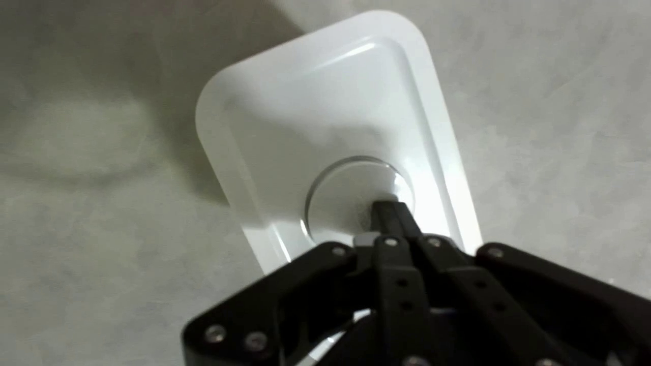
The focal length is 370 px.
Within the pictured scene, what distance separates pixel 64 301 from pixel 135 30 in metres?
0.246

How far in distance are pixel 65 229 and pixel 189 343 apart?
1.000 ft

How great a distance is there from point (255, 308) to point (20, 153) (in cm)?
30.8

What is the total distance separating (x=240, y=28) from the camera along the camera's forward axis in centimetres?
29.1

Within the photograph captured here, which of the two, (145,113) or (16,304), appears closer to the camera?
(145,113)

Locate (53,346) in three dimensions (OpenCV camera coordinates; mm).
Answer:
(-254, 151, 347)

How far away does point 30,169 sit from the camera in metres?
0.300

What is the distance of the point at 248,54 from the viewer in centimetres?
29.7

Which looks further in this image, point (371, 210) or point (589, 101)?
point (589, 101)

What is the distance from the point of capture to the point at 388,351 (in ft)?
0.237

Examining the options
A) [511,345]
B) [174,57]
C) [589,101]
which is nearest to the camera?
[511,345]

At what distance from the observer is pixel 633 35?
33.7 cm

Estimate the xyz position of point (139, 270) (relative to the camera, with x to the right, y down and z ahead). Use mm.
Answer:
(-169, 77, 337)

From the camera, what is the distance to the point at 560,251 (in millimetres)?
395

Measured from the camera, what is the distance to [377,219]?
153 millimetres

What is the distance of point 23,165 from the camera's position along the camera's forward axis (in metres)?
0.299

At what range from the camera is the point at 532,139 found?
1.161 ft

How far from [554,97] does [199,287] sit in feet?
1.226

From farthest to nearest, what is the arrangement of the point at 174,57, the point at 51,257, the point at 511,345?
the point at 51,257 > the point at 174,57 > the point at 511,345

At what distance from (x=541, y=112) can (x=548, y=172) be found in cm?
6.0

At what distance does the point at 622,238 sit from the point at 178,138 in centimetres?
46.0

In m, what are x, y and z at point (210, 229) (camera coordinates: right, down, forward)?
(-0.104, 0.040, 0.335)
